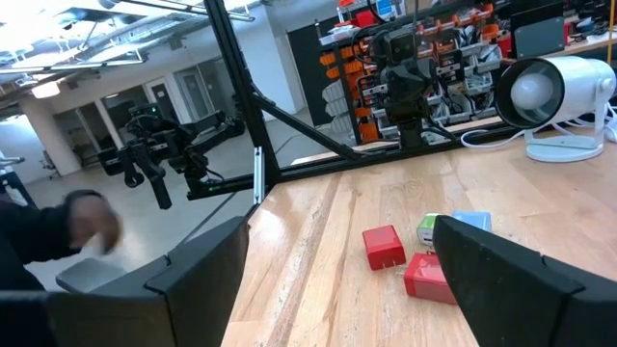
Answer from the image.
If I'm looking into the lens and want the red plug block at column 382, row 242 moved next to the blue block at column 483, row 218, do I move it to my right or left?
left
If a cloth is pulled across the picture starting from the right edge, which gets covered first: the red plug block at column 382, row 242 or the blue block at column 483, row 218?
the blue block
